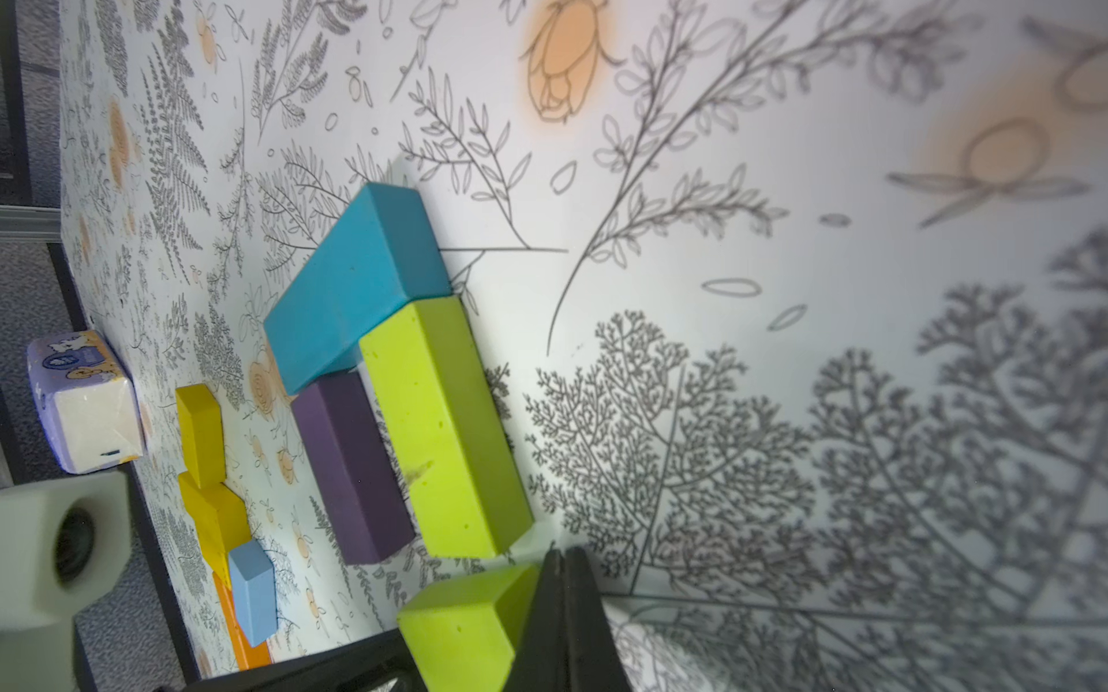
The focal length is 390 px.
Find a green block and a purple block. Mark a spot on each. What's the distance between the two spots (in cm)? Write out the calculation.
Green block: at (442, 426), depth ~ 9.3 cm
Purple block: at (355, 469), depth ~ 13.0 cm
Gap in the image plane ~ 4.5 cm
Depth gap = 13.0 - 9.3 = 3.7 cm
Distance = sqrt(gap in the image plane**2 + depth gap**2) = sqrt(4.5**2 + 3.7**2) = 5.8 cm
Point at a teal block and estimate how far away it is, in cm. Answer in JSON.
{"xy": [355, 280], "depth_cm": 10.4}
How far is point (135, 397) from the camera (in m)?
0.43
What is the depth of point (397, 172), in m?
0.11
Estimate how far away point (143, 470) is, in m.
0.51
